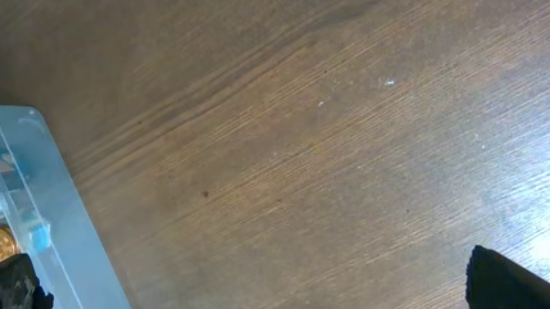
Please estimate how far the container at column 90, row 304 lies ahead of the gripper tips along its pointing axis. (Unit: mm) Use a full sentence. The forward offset of the container at column 90, row 304 from the gripper's fingertips along the tool axis is 184 mm.
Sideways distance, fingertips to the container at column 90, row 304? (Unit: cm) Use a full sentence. To line the gripper up with the container at column 90, row 304, it needs to move 12.5 cm left.
